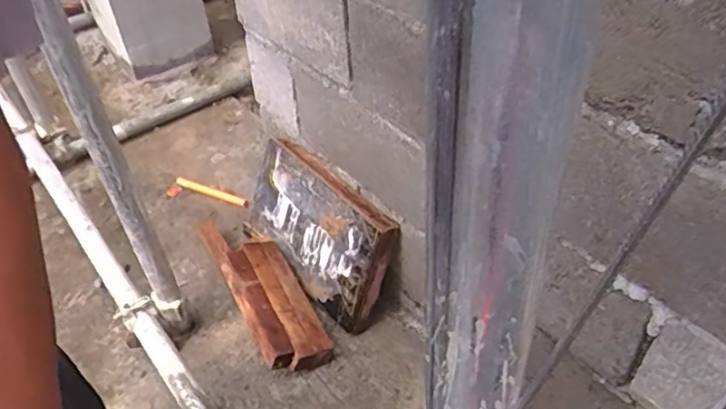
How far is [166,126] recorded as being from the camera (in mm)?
1910

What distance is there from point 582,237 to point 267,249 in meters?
0.79

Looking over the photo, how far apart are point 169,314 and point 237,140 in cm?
73.3

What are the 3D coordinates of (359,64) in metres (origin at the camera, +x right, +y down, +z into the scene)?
(-0.006, -0.234, 1.001)

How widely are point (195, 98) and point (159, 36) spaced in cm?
22.1

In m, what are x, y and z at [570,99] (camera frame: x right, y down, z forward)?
(0.236, -0.120, 0.672)

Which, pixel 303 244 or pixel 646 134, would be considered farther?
pixel 303 244

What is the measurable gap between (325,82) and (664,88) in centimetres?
67.9

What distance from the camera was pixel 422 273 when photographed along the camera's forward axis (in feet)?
3.77

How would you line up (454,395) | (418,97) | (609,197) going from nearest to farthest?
1. (454,395)
2. (609,197)
3. (418,97)

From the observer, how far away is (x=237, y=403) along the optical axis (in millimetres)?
1151

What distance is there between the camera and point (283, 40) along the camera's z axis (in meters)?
1.18

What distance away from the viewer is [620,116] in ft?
2.02

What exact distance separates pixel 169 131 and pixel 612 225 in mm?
1525

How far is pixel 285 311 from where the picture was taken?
1.22 metres

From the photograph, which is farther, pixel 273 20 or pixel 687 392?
pixel 273 20

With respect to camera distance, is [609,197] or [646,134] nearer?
[646,134]

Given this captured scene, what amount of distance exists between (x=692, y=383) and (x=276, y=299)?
78.7 centimetres

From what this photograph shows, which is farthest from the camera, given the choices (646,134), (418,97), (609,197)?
(418,97)

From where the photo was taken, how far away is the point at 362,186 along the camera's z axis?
3.949ft

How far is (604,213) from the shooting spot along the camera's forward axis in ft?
2.32

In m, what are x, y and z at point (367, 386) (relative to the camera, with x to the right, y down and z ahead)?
(0.009, 0.356, 1.152)

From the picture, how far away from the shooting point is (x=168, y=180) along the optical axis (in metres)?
1.72
